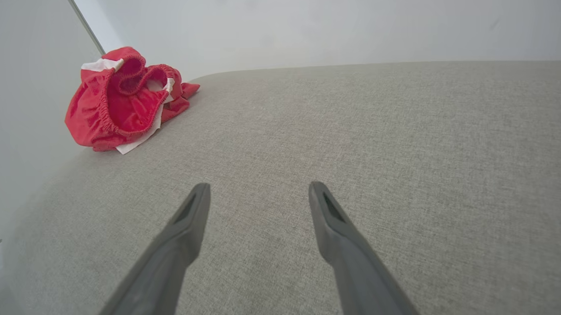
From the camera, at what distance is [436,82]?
0.265 meters

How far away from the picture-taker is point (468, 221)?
0.138 m

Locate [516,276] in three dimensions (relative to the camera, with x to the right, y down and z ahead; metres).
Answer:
(0.113, 0.056, 0.112)

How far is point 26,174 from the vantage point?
0.783m

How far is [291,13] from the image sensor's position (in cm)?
57.5

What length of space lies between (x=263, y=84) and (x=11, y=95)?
926 millimetres

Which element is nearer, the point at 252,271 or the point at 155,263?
the point at 155,263

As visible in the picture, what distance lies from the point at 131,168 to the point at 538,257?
35.8 centimetres

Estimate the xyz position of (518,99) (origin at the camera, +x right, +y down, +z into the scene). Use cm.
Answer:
(19.8, -4.8, 21.1)

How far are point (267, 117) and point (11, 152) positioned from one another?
994mm

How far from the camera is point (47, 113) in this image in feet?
2.704

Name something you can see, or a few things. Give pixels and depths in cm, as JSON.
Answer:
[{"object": "garment", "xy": [117, 102], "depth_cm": 33.4}]

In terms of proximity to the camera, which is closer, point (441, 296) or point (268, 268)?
point (441, 296)

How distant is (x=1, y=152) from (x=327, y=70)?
104.6 cm

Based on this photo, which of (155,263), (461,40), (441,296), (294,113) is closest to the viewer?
(155,263)

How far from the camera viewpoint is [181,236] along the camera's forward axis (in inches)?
3.01

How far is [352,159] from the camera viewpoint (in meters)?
0.198

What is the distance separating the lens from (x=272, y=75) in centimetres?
40.0
